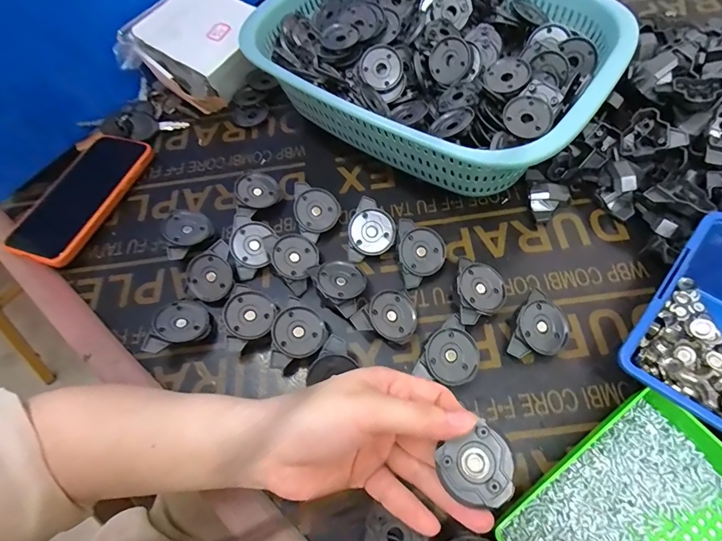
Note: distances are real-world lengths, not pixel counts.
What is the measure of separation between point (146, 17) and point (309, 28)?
0.654 feet

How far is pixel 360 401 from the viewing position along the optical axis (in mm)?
211

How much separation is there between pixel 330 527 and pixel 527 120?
368 mm

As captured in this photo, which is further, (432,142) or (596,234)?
(596,234)

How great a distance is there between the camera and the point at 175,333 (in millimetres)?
340

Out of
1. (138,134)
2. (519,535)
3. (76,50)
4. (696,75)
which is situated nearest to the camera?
(519,535)

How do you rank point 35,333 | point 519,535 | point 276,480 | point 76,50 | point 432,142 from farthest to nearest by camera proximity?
1. point 35,333
2. point 76,50
3. point 432,142
4. point 519,535
5. point 276,480

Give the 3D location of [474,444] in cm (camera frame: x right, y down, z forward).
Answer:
(6.3, 9.6, 21.6)

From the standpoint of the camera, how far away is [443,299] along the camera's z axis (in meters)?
0.345

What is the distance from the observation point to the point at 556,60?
35.9 centimetres

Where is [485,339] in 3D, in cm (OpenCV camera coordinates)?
(10.4, 5.7, 32.5)

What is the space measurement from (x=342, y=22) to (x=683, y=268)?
0.392 meters

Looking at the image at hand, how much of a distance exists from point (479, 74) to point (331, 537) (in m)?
0.424

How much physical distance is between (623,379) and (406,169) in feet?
0.842

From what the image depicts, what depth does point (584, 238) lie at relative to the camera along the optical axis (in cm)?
35.4

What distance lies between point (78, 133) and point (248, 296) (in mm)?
337

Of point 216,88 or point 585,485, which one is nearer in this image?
point 585,485

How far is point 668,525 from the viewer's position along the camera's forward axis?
0.241 m

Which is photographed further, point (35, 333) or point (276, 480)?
point (35, 333)

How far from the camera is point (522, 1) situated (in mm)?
390

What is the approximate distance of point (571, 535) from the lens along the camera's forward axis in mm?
241

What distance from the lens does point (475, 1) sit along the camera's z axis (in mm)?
410

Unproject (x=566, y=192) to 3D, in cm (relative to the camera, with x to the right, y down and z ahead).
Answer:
(19.4, -7.3, 36.4)
